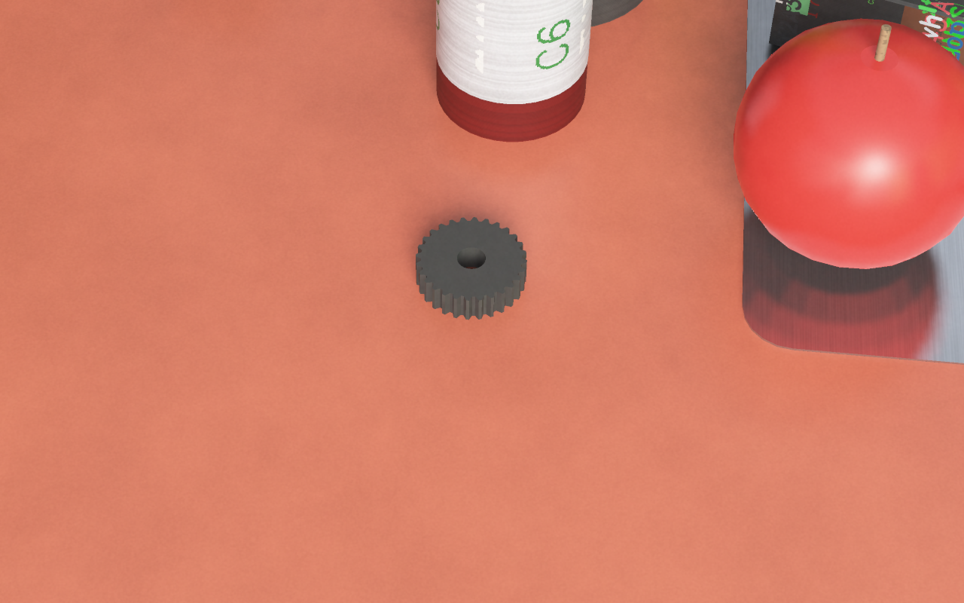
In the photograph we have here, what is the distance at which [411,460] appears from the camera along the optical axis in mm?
491

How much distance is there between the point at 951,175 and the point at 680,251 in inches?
3.08

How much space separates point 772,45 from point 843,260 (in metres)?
0.103

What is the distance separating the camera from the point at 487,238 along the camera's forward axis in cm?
52.9

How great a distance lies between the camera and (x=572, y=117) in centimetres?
56.8

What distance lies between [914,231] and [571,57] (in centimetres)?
10.9

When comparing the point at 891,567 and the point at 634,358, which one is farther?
the point at 634,358

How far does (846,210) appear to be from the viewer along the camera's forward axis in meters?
0.495

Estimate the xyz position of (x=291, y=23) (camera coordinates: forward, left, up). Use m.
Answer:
(0.594, 0.057, 0.083)

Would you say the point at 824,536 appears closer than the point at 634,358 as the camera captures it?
Yes

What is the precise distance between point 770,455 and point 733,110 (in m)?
0.122

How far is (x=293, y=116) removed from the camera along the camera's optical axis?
568 millimetres

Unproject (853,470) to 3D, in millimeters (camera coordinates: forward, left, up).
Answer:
(491, -92, -42)

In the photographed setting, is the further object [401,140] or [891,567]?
[401,140]

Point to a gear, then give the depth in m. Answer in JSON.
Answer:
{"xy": [467, 284], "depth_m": 0.518}

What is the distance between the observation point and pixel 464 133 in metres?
0.565

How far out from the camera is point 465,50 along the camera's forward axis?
21.36 inches

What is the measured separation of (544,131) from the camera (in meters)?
0.563
